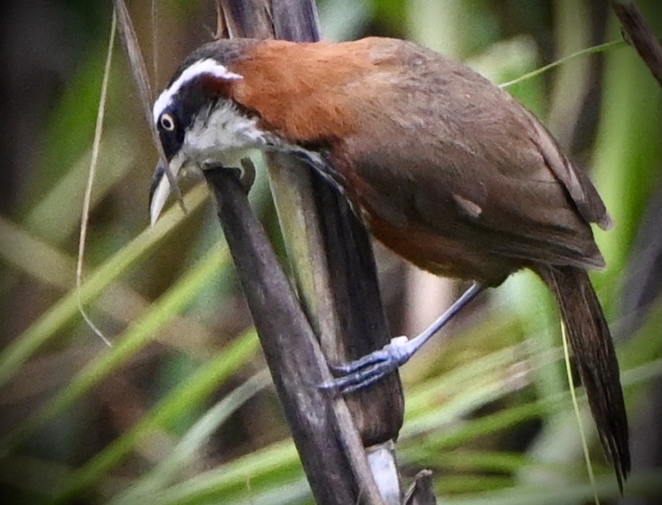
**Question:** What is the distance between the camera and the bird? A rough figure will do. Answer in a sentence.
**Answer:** It's about 14 in away.

